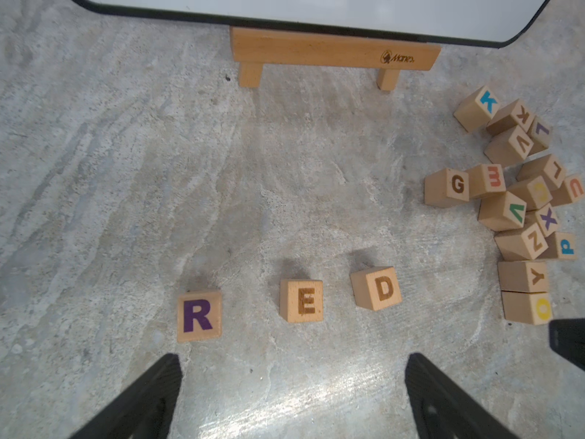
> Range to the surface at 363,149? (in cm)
Roughly 26.3 cm
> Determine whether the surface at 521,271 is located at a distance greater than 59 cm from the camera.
No
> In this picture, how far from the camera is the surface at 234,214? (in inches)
Roughly 8.6 in
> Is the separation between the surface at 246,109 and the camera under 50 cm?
Yes
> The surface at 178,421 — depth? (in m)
Roughly 0.185 m
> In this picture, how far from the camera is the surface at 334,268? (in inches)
Roughly 9.2 in
